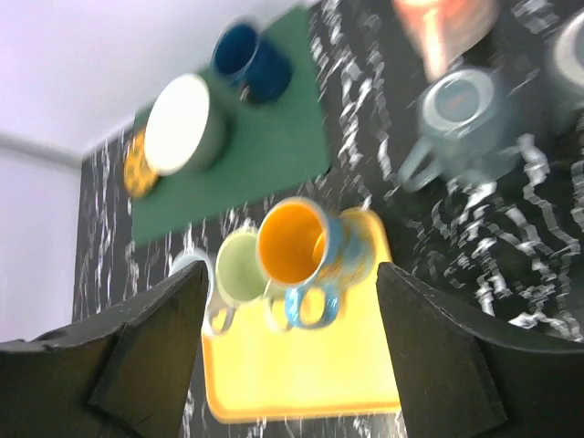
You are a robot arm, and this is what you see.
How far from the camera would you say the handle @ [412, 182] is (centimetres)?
38.1 cm

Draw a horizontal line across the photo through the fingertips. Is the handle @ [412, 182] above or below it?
Above

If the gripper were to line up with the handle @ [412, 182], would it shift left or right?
Right

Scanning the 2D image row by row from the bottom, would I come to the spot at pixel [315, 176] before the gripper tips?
No

